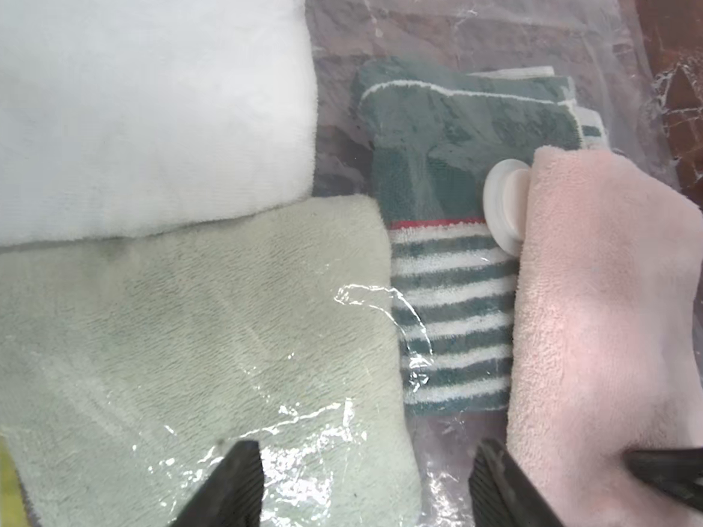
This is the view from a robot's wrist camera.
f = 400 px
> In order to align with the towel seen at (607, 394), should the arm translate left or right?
Right.
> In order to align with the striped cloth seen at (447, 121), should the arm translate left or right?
Right.
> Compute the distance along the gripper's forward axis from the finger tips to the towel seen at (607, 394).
81 millimetres.
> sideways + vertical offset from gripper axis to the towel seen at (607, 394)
Right by 119 millimetres / down by 70 millimetres.
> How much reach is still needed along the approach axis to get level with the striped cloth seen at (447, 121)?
167 millimetres.
